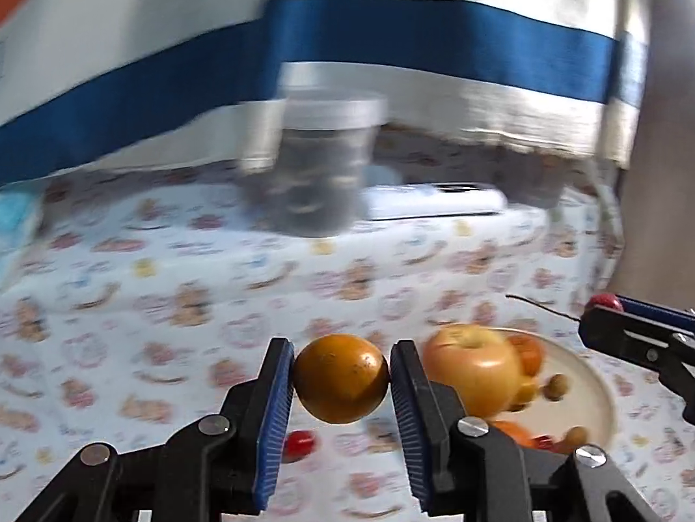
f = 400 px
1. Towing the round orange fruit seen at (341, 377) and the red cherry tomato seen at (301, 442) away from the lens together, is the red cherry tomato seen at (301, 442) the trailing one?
no
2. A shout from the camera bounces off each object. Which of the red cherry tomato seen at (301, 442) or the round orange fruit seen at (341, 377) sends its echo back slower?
the red cherry tomato
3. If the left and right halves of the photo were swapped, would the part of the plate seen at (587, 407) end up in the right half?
no
